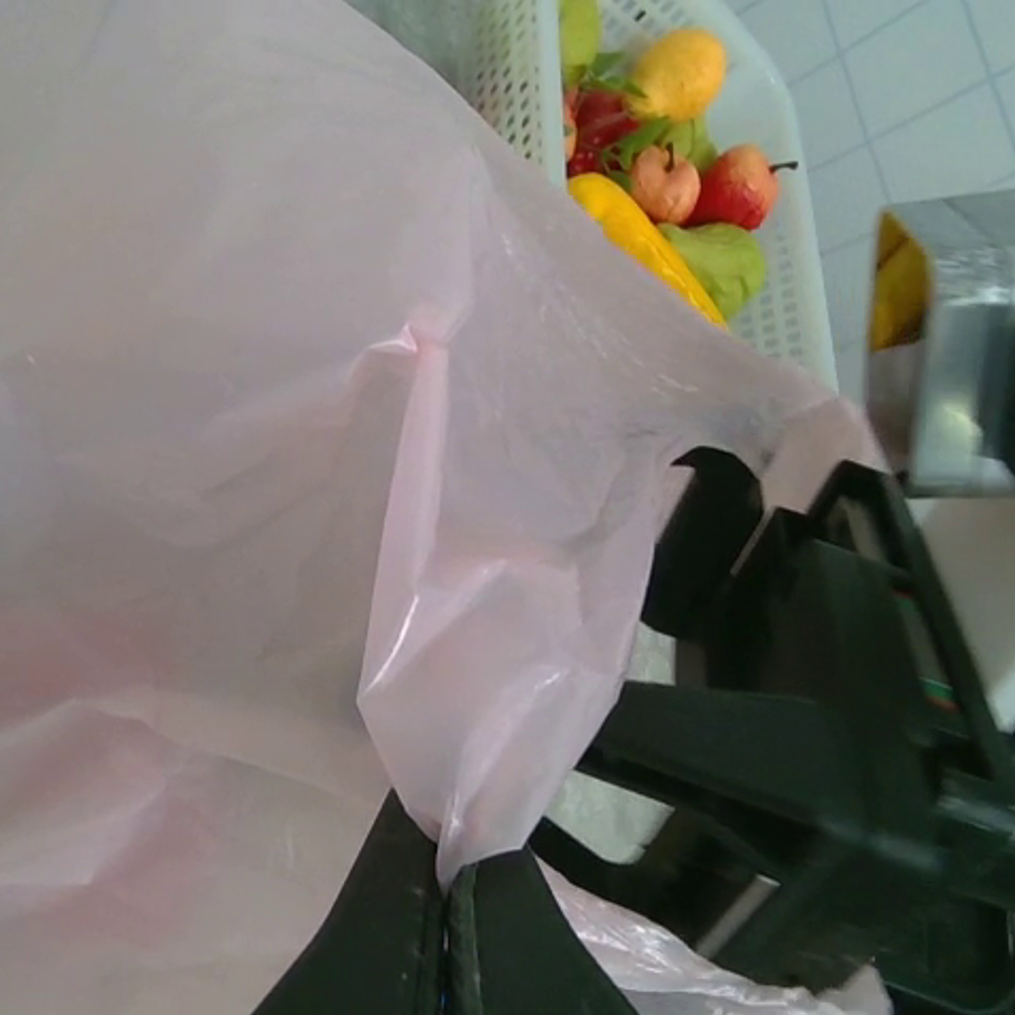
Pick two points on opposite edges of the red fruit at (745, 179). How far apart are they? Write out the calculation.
True span ≈ 4.9 cm
Edge pixels: (729, 222), (757, 151)
Apparent span = √((757 - 729)² + (222 - 151)²) = 76 px
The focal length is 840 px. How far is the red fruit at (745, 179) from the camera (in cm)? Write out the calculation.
Depth = focal length · true span / apparent span = 840 · 4.9 / 76 = 54.2 cm
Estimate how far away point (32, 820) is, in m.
0.252
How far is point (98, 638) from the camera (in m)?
0.272
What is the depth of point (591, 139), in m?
0.489
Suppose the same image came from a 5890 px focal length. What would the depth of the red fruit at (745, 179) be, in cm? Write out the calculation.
Depth = focal length · true span / apparent span = 5890 · 4.9 / 76 = 379.8 cm
